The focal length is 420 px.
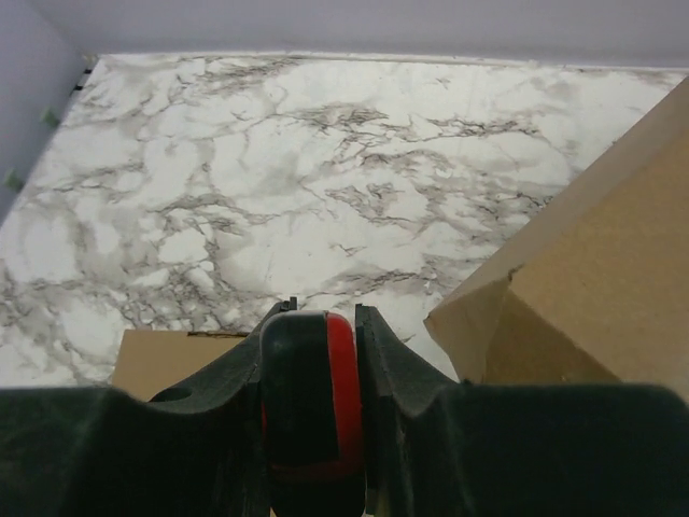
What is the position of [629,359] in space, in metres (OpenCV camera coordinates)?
(0.060, 0.021, 0.090)

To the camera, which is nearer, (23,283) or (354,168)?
(354,168)

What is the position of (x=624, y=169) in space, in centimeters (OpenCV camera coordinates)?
(8.2, -2.7, 12.4)

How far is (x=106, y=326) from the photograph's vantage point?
16.54 inches

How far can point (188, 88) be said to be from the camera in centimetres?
51.7

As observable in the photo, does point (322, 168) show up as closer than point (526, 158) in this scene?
No

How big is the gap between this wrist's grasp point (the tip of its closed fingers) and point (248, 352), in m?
0.053

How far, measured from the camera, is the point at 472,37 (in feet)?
1.382

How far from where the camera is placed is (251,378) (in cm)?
8.5

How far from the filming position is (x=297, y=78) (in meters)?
0.479

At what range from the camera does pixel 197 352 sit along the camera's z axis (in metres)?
0.315

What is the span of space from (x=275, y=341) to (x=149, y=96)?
54.7 cm

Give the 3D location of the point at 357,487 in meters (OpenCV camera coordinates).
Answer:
(0.002, 0.049, 0.091)

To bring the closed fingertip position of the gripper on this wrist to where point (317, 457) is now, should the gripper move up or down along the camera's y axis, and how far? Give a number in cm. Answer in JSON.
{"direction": "down", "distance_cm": 2.2}

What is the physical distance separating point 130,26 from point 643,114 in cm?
59.6

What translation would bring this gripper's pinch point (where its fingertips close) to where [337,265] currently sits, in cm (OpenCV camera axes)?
(-0.4, -1.6, 23.3)

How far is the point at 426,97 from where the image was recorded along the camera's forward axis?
0.425 m

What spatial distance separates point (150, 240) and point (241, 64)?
0.790 feet

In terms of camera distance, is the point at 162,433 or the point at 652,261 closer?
the point at 162,433

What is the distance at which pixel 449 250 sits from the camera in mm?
361

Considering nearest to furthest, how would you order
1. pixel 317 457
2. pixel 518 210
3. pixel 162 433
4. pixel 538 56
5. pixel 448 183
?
pixel 162 433
pixel 317 457
pixel 518 210
pixel 448 183
pixel 538 56

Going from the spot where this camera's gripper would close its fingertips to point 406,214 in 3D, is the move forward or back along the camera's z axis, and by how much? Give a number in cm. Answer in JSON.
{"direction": "forward", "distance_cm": 23.4}

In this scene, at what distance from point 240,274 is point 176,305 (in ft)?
0.235

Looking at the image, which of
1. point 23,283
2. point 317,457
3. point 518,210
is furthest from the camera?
point 23,283

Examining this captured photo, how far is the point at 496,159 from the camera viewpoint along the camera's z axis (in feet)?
1.251

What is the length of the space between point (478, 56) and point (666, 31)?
0.157 m

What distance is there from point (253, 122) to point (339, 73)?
0.360 feet
